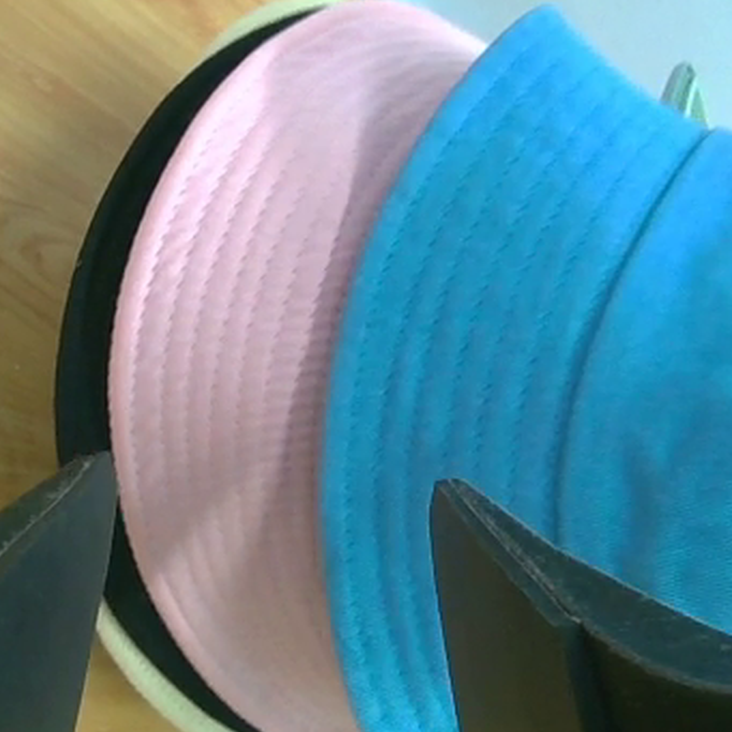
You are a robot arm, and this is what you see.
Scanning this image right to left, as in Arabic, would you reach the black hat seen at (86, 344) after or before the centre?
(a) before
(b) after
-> b
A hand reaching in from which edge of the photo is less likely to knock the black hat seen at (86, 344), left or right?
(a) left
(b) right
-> b
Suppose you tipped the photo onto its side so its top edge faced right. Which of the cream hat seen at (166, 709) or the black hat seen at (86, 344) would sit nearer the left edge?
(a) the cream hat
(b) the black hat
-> a
